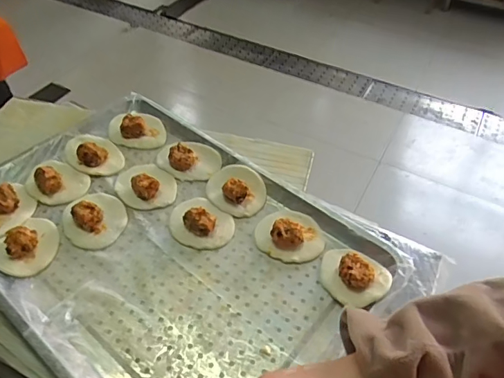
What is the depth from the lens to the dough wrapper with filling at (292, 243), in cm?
63.9
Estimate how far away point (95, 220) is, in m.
0.631
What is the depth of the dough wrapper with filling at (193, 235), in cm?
64.8
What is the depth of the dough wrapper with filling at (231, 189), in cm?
69.1
